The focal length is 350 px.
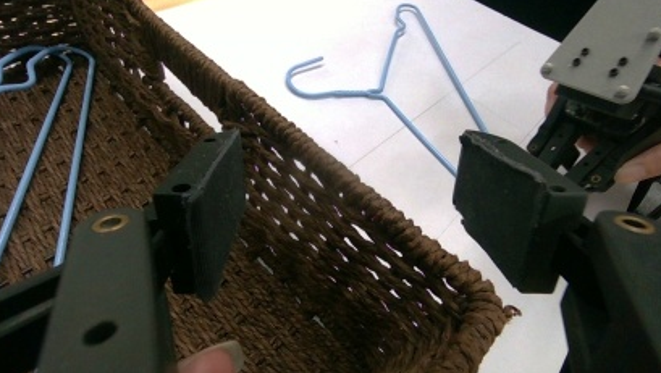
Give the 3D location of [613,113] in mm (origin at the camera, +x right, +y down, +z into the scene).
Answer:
(179, -46, 221)

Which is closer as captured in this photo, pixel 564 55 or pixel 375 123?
pixel 564 55

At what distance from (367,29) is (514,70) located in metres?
0.196

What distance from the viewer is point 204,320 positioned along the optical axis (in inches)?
8.05

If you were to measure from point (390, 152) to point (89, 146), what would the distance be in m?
0.244

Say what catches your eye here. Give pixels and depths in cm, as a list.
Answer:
- brown woven basket (374,241): 14.4 cm

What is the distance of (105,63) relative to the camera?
296 millimetres

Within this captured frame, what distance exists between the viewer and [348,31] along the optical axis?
44.1cm

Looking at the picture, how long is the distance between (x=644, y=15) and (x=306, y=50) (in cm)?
29.4

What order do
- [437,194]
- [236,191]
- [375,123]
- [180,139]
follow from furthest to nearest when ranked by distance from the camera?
[375,123] → [437,194] → [180,139] → [236,191]

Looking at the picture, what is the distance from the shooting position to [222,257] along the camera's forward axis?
94 millimetres

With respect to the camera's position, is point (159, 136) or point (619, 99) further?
point (159, 136)

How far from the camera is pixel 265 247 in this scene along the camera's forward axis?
0.229m

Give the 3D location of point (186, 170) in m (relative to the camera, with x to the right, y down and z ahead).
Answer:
(-0.035, -0.004, 0.086)

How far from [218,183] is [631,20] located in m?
0.238

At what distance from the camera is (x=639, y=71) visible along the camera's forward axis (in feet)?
0.628

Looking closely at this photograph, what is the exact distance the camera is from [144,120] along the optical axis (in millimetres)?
286

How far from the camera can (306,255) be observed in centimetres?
18.5
